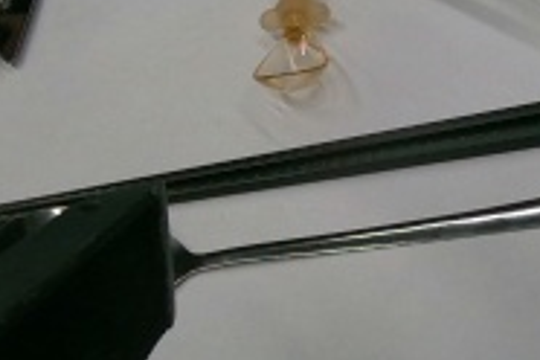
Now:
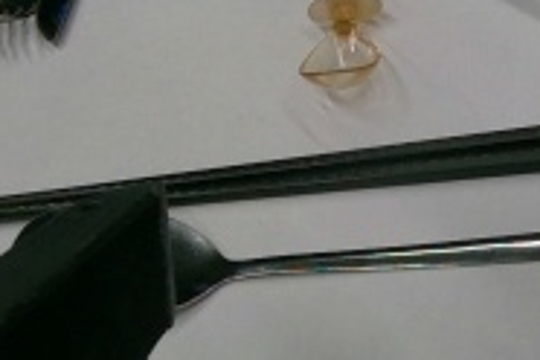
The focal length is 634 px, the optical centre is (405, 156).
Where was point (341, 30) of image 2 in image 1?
[291, 37]
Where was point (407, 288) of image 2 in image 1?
[362, 268]
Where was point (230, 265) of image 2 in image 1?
[195, 258]
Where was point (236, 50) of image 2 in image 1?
[192, 61]
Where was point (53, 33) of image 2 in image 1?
[11, 54]
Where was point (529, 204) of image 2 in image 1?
[472, 185]
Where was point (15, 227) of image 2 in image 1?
out of view
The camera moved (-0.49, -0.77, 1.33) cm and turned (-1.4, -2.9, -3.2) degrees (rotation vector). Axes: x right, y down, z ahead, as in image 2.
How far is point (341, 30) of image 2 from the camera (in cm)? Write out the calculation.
In image 1: (291, 37)
Lens distortion: small
With the camera's turn undone = (291, 37) rotated by (1.4, 2.9, 3.2) degrees = (331, 17)
Parallax in y = 17 − 30 = -13 px
Pixels from centre = 17 − 156 = -139 px
Depth = (focal length × move down − pixels from centre × move ahead) ÷ parallax = (634 × (-0.77) − (-139) × 1.33) ÷ (-13) = (-488.18 − (-184.87)) ÷ (-13) = -303.31 ÷ (-13) = 23.3 cm
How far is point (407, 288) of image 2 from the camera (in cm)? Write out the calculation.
In image 1: (362, 268)
Lens distortion: small
With the camera's turn undone = (362, 268) rotated by (1.4, 2.9, 3.2) degrees = (389, 250)
Parallax in y = 250 − 288 = -38 px
Pixels from centre = 250 − 156 = 94 px
Depth = (focal length × move down − pixels from centre × move ahead) ÷ parallax = (634 × (-0.77) − 94 × 1.33) ÷ (-38) = (-488.18 − 125.02) ÷ (-38) = -613.2 ÷ (-38) = 16.1 cm
